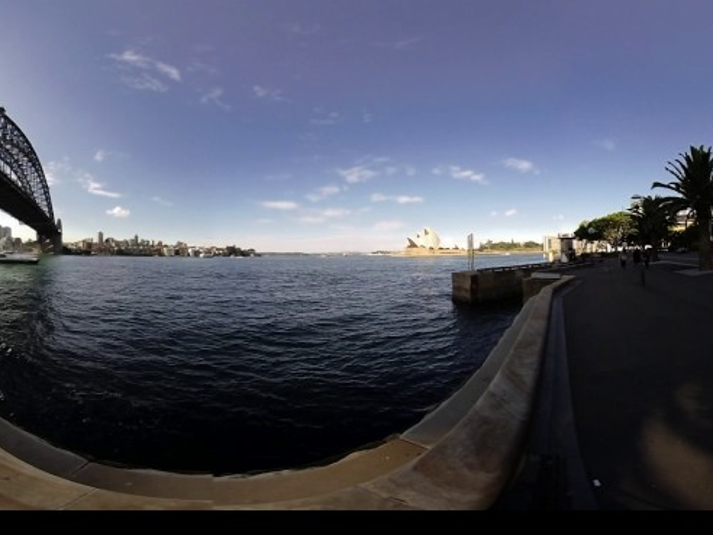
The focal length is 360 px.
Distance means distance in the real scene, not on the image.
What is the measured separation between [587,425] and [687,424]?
100cm

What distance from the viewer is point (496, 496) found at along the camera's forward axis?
2.41 metres

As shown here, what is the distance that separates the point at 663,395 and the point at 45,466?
23.4 ft

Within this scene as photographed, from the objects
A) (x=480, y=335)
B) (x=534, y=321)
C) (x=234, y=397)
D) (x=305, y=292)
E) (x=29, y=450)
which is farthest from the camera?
(x=305, y=292)

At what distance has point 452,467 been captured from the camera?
2.64 meters

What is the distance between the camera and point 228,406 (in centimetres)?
925

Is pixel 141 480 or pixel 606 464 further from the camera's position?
pixel 141 480

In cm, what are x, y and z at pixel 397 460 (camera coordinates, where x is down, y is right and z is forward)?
(175, 40, 333)

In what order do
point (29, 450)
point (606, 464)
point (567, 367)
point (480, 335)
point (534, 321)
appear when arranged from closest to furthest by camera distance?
point (606, 464) → point (29, 450) → point (567, 367) → point (534, 321) → point (480, 335)

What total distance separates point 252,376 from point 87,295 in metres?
32.6

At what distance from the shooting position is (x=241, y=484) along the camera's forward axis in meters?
3.21

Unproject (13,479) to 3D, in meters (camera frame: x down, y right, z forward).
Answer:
(1.49, -2.40, 2.87)

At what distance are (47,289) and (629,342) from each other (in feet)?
171

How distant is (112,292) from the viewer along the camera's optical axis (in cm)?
3829

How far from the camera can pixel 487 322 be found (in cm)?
2110

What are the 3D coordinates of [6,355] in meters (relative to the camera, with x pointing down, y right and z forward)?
(3.25, -12.95, 14.94)

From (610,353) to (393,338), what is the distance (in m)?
11.3

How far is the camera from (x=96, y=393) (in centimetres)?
1046

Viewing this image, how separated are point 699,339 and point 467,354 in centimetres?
810

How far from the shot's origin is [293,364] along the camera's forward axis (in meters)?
12.8

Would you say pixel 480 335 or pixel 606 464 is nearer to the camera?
pixel 606 464

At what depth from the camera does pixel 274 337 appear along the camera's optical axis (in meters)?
17.5

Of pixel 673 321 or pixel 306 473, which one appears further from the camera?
pixel 673 321
